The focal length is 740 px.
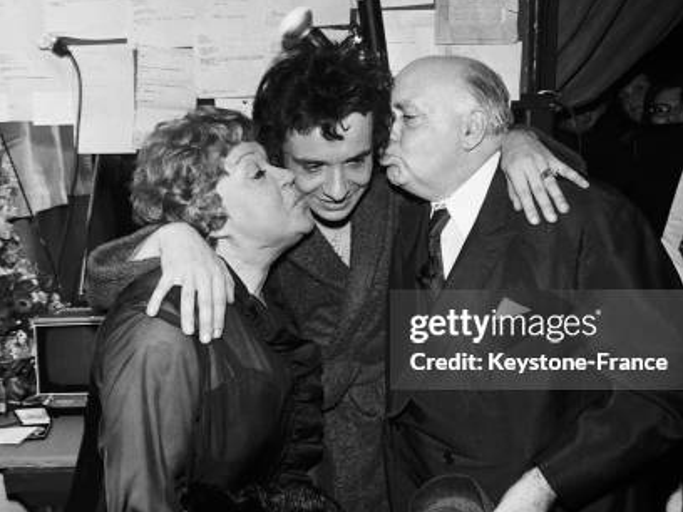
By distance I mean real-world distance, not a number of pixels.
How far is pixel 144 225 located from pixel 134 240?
85 millimetres

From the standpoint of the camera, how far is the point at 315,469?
5.42 ft

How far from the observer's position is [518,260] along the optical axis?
4.57 ft

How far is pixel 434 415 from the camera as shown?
1439mm

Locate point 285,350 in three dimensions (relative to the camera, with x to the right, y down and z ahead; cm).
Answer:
(-11, 18, 145)

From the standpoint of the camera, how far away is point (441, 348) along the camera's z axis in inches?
55.7

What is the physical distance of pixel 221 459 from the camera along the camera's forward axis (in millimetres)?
1243

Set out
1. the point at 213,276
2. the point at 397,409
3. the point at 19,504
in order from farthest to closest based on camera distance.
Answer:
1. the point at 19,504
2. the point at 397,409
3. the point at 213,276

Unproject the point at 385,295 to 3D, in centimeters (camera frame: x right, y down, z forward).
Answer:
(9, 8, 162)

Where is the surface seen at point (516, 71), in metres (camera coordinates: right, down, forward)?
(0.51, -0.54, 2.19)

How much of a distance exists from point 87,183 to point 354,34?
0.93 m

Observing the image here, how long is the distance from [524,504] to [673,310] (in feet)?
1.35

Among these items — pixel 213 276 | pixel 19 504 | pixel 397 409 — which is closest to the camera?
pixel 213 276

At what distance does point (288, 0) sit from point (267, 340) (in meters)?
1.11

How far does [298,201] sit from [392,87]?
1.03 ft

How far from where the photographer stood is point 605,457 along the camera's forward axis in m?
1.27

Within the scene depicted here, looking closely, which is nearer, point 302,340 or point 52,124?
point 302,340

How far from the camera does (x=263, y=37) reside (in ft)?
6.85

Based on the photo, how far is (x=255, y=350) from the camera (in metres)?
1.28

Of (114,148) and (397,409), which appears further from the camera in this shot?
(114,148)

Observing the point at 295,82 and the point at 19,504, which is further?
the point at 19,504

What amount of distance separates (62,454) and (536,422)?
1.09m

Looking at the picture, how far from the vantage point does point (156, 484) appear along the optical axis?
1119 mm
